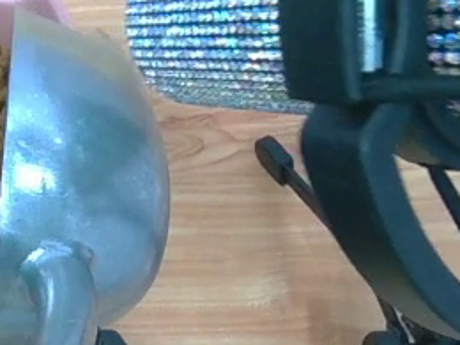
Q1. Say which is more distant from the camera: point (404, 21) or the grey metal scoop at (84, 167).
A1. the grey metal scoop at (84, 167)

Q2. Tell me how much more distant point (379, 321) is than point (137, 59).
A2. 174 mm

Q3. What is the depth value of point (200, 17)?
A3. 148 mm

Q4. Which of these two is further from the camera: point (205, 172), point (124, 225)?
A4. point (205, 172)

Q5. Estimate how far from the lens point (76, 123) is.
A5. 161 mm

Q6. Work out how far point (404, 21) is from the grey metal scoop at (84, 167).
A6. 90 mm

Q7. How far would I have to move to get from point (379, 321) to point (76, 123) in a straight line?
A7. 218 mm

